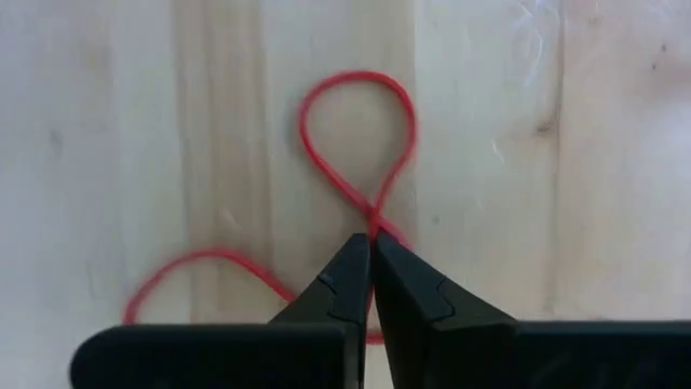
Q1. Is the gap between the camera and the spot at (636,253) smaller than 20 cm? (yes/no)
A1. yes

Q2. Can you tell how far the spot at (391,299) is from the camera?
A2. 8.2 cm

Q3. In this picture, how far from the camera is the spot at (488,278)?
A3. 9.7 cm

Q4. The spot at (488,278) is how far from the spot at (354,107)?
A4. 5.9 cm

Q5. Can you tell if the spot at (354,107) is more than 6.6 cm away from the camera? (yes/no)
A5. yes

